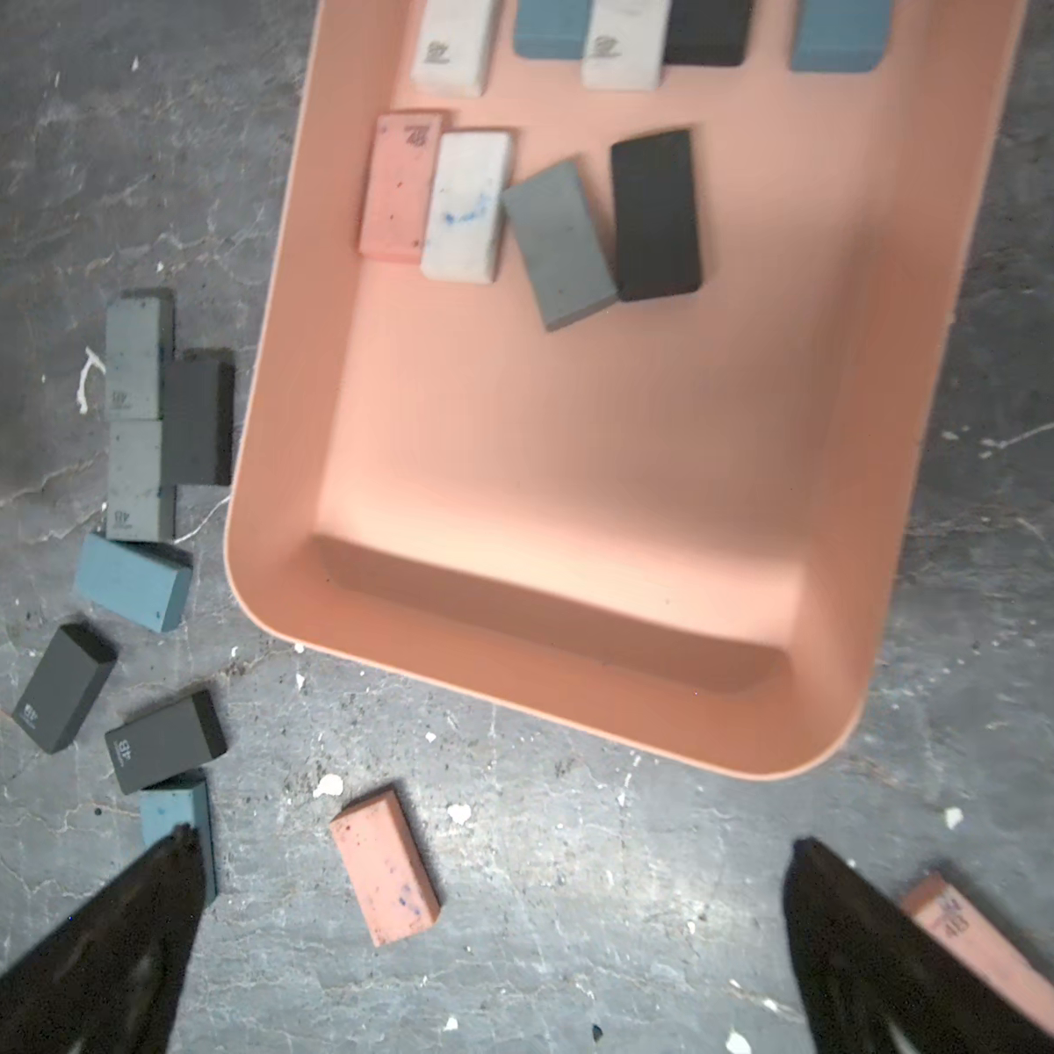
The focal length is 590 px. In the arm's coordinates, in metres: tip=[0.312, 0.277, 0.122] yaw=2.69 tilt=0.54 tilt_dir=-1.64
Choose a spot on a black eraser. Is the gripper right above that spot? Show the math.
Black eraser: at (170, 740)
Going straight down, the gripper lands at: (559, 732)
Error right in the picture ≈ -0.155 m
Error up in the picture ≈ -0.024 m
Picture right, in the arm's axes = (cos(yaw), sin(yaw)) = (cos(2.69), sin(2.69)) = (-0.900, 0.436)
Picture up, in the arm's axes = (-sin(yaw), cos(yaw)) = (-0.436, -0.900)
Move = error right · picture right + error up · picture up = -0.155 · (-0.900, 0.436) + (-0.024) · (-0.436, -0.900) = (0.150, -0.046) m
New position = tip + move = (0.312, 0.277) + (0.150, -0.046) = (0.462, 0.231) m
Length of the move = √(0.150² + (-0.046)²) = 0.157 m
Lined up (within 0.02 m)? 0.157 ≥ 0.02, so no
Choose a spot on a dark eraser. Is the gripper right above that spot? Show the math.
Dark eraser: at (656, 159)
Going straight down, the gripper lands at: (559, 732)
Error right in the picture ≈ 0.026 m
Error up in the picture ≈ 0.162 m
Picture right, in the arm's axes = (cos(yaw), sin(yaw)) = (cos(2.69), sin(2.69)) = (-0.900, 0.436)
Picture up, in the arm's axes = (-sin(yaw), cos(yaw)) = (-0.436, -0.900)
Move = error right · picture right + error up · picture up = 0.026 · (-0.900, 0.436) + 0.162 · (-0.436, -0.900) = (-0.094, -0.134) m
New position = tip + move = (0.312, 0.277) + (-0.094, -0.134) = (0.218, 0.143) m
Length of the move = √((-0.094)² + (-0.134)²) = 0.164 m
Lined up (within 0.02 m)? 0.164 ≥ 0.02, so no
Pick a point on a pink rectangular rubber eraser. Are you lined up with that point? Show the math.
Pink rectangular rubber eraser: at (404, 140)
Going straight down, the gripper lands at: (559, 732)
Error right in the picture ≈ -0.058 m
Error up in the picture ≈ 0.179 m
Picture right, in the arm's axes = (cos(yaw), sin(yaw)) = (cos(2.69), sin(2.69)) = (-0.900, 0.436)
Picture up, in the arm's axes = (-sin(yaw), cos(yaw)) = (-0.436, -0.900)
Move = error right · picture right + error up · picture up = -0.058 · (-0.900, 0.436) + 0.179 · (-0.436, -0.900) = (-0.026, -0.186) m
New position = tip + move = (0.312, 0.277) + (-0.026, -0.186) = (0.286, 0.091) m
Length of the move = √((-0.026)² + (-0.186)²) = 0.188 m
Lined up (within 0.02 m)? 0.188 ≥ 0.02, so no
